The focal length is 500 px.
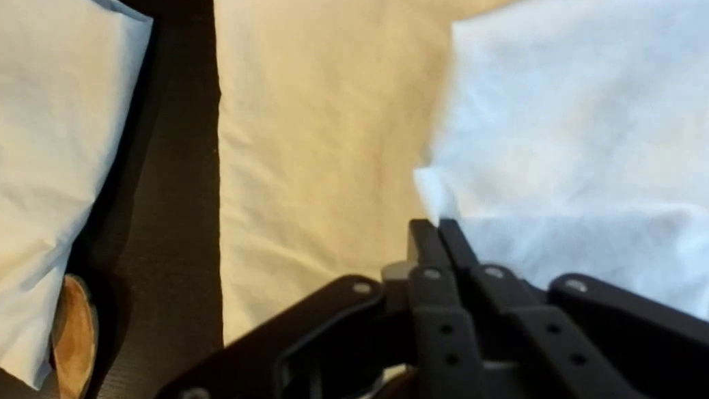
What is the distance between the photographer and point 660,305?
0.375ft

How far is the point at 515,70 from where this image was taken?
169 millimetres

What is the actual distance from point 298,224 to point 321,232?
0.013 m

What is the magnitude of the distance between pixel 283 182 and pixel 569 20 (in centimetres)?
14.9

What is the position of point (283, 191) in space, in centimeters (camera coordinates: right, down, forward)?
(-3.7, -0.4, 25.5)

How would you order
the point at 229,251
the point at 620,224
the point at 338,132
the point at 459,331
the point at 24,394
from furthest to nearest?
the point at 24,394 > the point at 229,251 > the point at 338,132 > the point at 620,224 > the point at 459,331

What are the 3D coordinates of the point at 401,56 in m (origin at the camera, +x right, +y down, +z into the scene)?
(0.020, -0.063, 0.219)

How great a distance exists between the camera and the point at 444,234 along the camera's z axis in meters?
0.154

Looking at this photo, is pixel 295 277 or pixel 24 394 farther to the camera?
pixel 24 394

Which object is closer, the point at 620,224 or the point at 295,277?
the point at 620,224

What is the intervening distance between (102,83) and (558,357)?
286mm

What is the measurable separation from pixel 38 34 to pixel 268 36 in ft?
0.523

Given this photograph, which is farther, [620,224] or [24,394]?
[24,394]

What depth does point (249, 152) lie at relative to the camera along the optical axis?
0.260 metres

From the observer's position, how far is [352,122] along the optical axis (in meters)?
0.235

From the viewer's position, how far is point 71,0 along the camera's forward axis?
0.938 feet

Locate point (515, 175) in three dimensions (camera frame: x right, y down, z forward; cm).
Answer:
(5.6, -0.8, 17.7)

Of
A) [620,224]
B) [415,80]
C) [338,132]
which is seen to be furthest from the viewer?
[338,132]

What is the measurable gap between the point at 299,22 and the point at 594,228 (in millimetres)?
156

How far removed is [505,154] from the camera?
0.177 meters

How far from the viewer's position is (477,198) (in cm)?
17.8

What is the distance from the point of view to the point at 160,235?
305mm

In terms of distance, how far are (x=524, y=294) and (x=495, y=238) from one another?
0.061 meters
